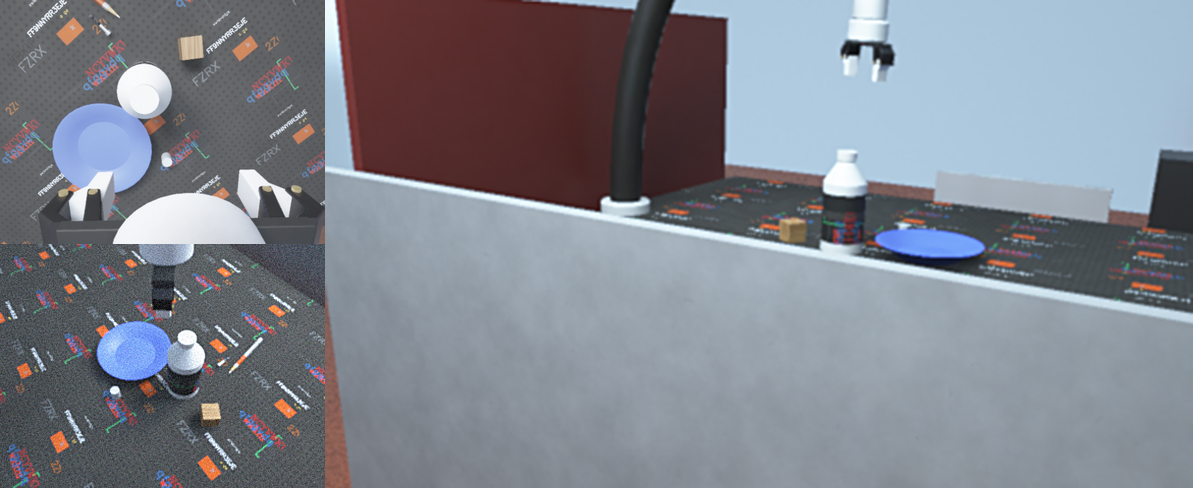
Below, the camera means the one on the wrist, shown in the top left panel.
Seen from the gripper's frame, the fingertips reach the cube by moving 3.7 centimetres to the right, 8.7 centimetres up and 23.3 centimetres forward.
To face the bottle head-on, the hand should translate 2.6 centimetres to the left and 4.0 centimetres up.
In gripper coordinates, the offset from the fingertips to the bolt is 10.4 centimetres to the left, 12.6 centimetres up and 25.0 centimetres forward.
